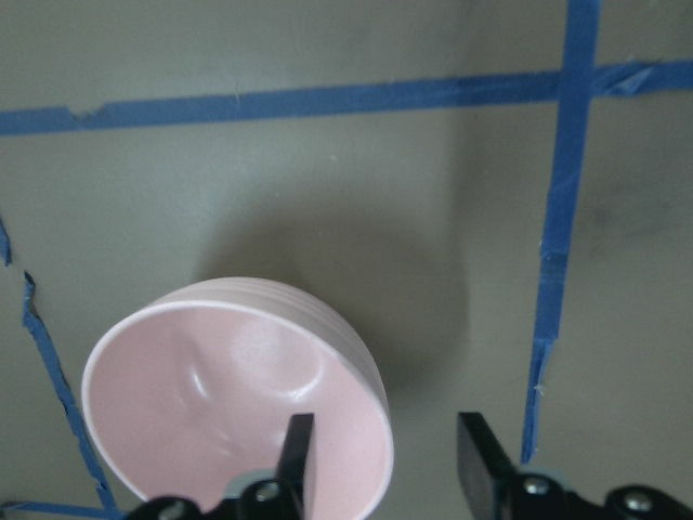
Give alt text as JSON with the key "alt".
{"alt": "A robot gripper grasping at a pale pink container on a grey surface marked with blue tape"}
is the empty bowl located at (207, 401) closer than 11 cm to the camera
nope
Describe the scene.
A pale pink, rounded container is tilted on a greyish surface, with its open side facing the camera. Strips of blue tape mark lines on the surface. Two dark gripper fingers with screws reach in from the bottom edge, one of them overlapping the container.
Say how much deeper pixel (432, 325) sits than pixel (603, 93). I need it in centimeters.
approx. 5.0 cm
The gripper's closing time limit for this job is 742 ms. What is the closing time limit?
The closing time limit is 742 ms.
how far apart the empty bowl located at (207, 401) and pixel (325, 74)
I need it in centimeters.
approx. 16.1 cm
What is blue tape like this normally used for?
It is normally used to mask off areas when painting or to mark lines on a surface.
